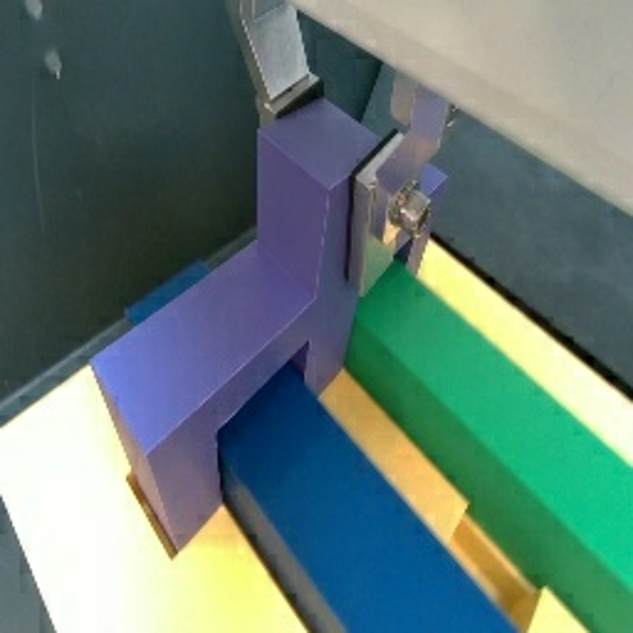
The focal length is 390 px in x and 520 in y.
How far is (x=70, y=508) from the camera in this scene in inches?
5.55

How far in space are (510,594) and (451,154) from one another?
9.82 inches

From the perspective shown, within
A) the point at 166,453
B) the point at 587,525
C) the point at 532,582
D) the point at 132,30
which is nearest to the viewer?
the point at 166,453

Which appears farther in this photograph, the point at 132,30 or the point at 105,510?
the point at 132,30

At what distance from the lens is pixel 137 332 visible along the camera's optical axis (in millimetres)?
111

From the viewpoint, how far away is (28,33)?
183 mm

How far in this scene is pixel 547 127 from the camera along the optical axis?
66mm

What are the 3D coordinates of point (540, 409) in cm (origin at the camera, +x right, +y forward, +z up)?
(9.2, 15.3, -2.8)

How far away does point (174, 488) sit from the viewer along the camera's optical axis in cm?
11.1

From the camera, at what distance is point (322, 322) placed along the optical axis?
14.1 centimetres

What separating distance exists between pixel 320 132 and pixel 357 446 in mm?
80

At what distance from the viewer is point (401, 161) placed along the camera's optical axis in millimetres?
104

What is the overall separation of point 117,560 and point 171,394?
0.065 meters

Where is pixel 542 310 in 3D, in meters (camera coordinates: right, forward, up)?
(0.173, 0.284, 0.003)

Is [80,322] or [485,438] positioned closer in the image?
[485,438]

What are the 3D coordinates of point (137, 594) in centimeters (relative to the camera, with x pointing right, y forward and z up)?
(-5.8, 12.9, -7.1)

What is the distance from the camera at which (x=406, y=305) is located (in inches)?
6.86

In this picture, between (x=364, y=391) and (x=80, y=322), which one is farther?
(x=80, y=322)

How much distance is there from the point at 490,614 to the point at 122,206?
240mm

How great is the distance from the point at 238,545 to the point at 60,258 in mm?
166

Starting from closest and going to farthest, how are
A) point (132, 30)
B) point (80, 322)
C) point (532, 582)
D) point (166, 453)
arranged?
point (166, 453), point (532, 582), point (132, 30), point (80, 322)

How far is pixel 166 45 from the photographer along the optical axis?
22.7 centimetres

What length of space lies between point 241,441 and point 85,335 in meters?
0.161
